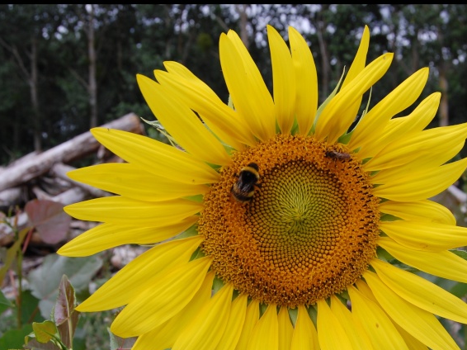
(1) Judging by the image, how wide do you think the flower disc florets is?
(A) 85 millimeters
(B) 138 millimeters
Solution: (A) 85 millimeters
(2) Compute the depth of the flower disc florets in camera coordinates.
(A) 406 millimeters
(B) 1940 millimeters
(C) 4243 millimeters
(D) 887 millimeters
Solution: (A) 406 millimeters
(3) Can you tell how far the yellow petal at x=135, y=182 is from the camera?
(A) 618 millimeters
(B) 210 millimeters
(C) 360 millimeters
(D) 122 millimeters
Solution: (C) 360 millimeters
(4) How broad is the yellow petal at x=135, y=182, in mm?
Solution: 15 millimeters
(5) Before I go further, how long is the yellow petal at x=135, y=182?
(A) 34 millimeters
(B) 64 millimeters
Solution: (B) 64 millimeters
